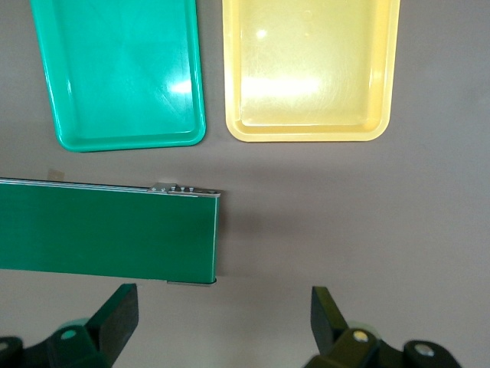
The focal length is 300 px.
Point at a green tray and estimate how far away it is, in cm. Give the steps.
Position in the image: (121, 61)
Edges: (46, 76), (200, 67)
Span in the image = √((200 − 46)² + (76 − 67)²) = 154 px
True span ≈ 25.0 cm
Depth = focal length × true span / span in the image = 300 × 25.0 / 154 = 48.7 cm
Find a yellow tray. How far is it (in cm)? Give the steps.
Position in the image: (310, 63)
Edges: (225, 70), (393, 70)
Span in the image = 393 − 225 = 168 px
True span ≈ 26.5 cm
Depth = focal length × true span / span in the image = 300 × 26.5 / 168 = 47.3 cm
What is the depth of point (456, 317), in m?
0.575
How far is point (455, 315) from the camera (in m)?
0.574
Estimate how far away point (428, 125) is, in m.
0.500
